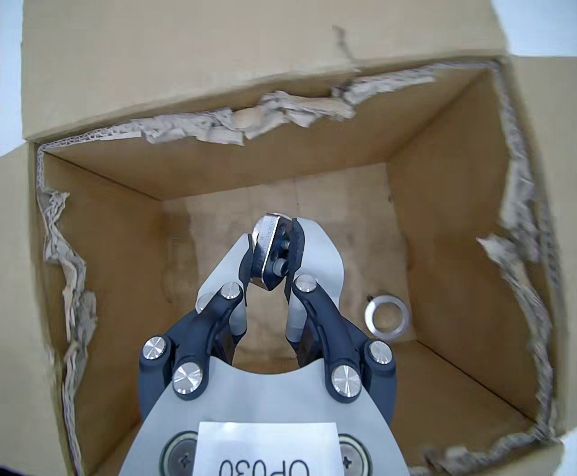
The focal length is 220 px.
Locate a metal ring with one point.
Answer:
(387, 317)

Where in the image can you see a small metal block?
(266,257)

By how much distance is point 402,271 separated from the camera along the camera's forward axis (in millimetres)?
521

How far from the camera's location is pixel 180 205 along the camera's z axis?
58.2 cm

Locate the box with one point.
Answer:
(226, 67)
